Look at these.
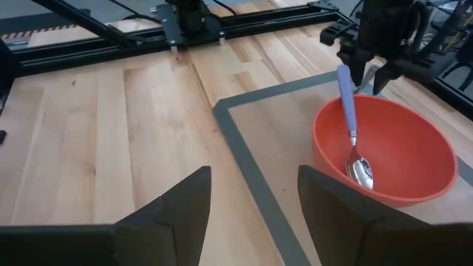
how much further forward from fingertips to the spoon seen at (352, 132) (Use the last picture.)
Around 18.4 cm forward.
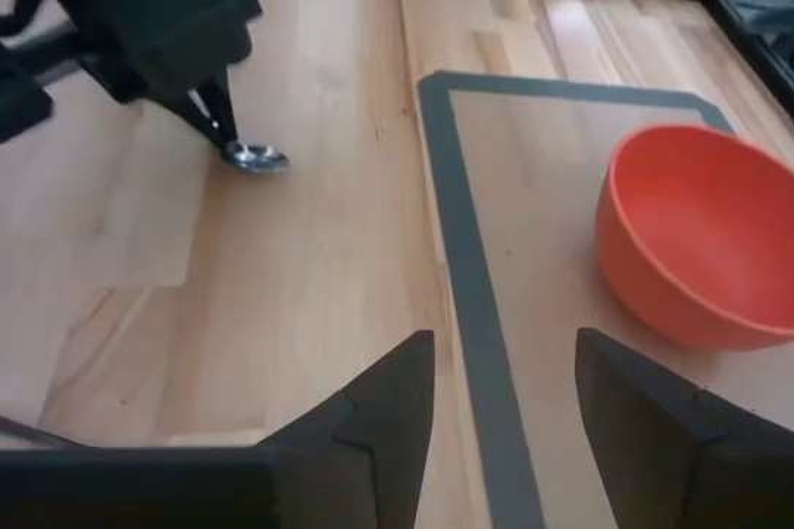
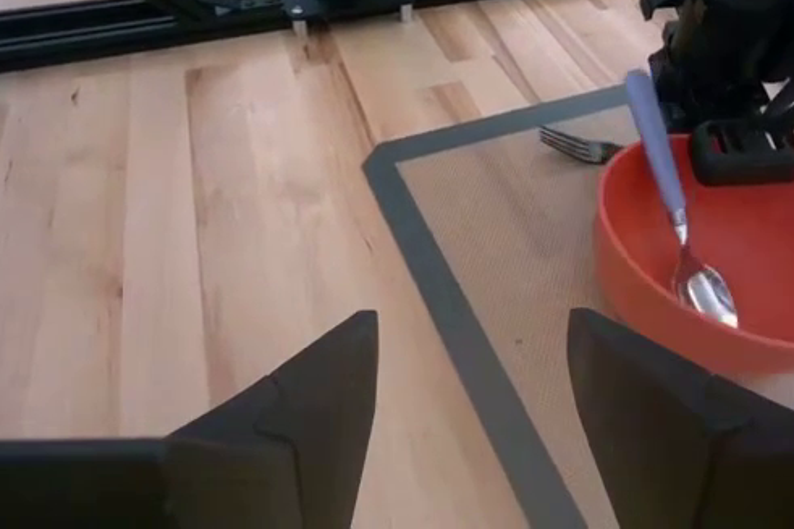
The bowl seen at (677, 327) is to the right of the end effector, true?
yes
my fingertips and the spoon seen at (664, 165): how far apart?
About 22.5 cm from the spoon seen at (664, 165).
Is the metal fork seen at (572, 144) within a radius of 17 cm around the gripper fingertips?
no
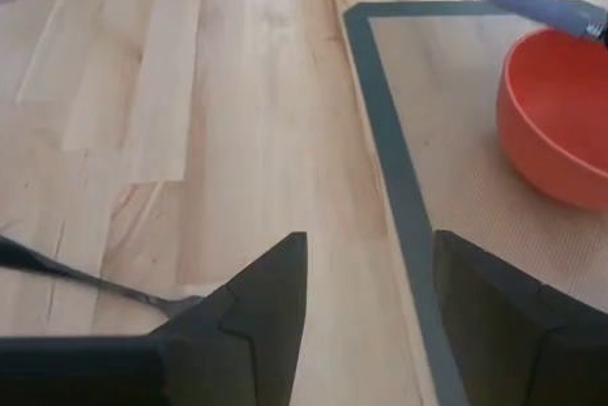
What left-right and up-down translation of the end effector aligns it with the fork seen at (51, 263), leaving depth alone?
You'd go 18.8 cm to the left and 8.7 cm down.
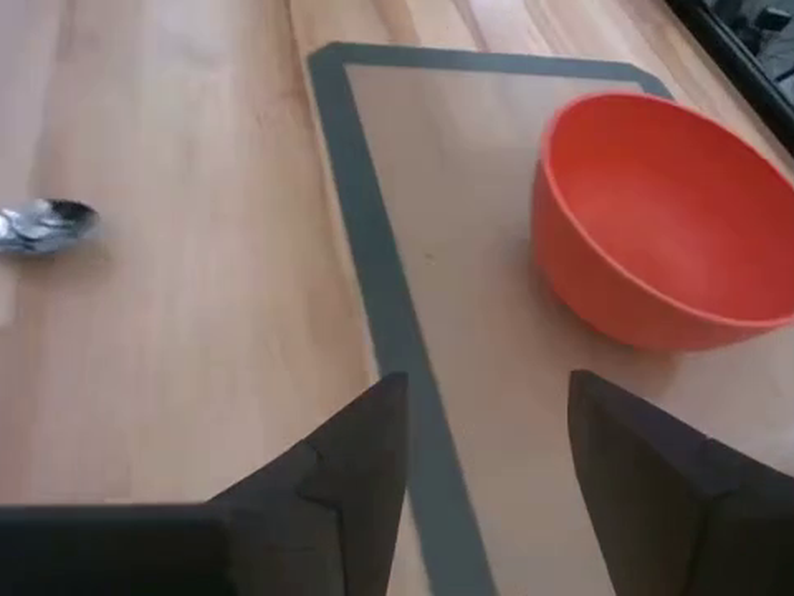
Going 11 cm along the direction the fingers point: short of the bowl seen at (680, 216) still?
yes
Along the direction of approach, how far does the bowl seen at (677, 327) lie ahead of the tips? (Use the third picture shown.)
11.6 cm in the pointing direction.
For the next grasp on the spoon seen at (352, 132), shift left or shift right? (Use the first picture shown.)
Right, judging by the image.
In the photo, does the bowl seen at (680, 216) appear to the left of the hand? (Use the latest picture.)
no
